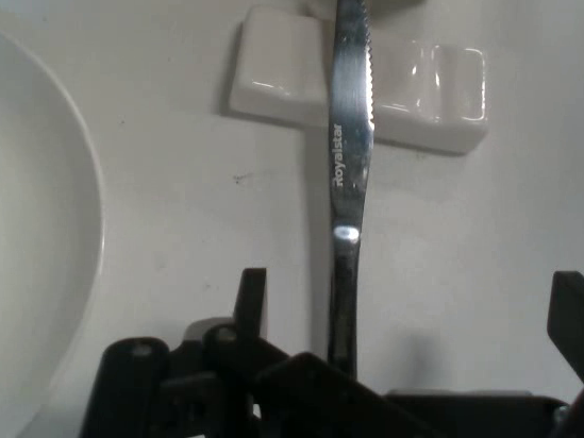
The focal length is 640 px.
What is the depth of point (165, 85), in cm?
26.3
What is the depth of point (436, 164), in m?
0.268
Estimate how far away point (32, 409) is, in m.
0.197
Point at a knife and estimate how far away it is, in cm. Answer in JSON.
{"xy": [352, 129], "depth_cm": 24.9}
